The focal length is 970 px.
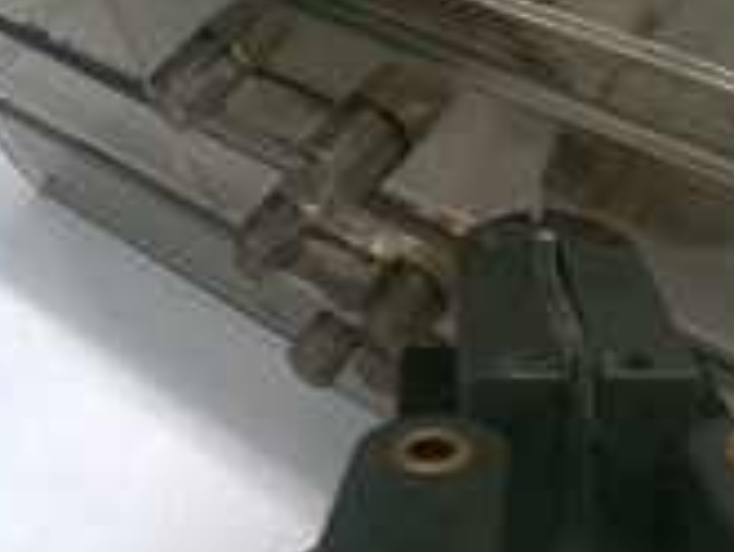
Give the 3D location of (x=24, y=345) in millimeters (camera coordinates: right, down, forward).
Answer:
(-75, 15, 221)

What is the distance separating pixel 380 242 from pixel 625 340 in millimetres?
57

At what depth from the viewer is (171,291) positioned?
220 millimetres

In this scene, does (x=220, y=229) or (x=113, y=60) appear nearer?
(x=113, y=60)

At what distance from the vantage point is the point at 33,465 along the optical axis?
0.668 feet

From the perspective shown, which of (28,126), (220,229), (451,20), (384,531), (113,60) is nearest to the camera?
(384,531)

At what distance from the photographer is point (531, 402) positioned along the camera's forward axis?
0.252 feet

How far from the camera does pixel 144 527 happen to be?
0.191 meters

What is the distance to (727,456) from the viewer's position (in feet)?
0.221

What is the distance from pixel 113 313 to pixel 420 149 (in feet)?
0.438

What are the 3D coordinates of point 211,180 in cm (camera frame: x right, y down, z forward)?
(-2.6, -1.7, 16.8)

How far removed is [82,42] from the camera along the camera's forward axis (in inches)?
6.36

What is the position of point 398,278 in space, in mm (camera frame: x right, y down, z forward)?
(4, 0, 127)

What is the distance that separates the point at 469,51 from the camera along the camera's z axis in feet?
0.274

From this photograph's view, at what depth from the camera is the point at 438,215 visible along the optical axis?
0.120 meters

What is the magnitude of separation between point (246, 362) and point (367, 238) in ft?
0.260

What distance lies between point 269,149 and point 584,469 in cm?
7.5

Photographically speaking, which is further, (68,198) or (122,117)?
(68,198)

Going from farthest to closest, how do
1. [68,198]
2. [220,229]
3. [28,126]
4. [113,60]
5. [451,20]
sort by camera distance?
[68,198] > [28,126] > [220,229] > [113,60] > [451,20]

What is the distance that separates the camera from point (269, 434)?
0.195 m

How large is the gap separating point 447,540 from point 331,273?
0.269ft

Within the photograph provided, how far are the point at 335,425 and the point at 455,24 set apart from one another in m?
0.120

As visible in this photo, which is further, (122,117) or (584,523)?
(122,117)
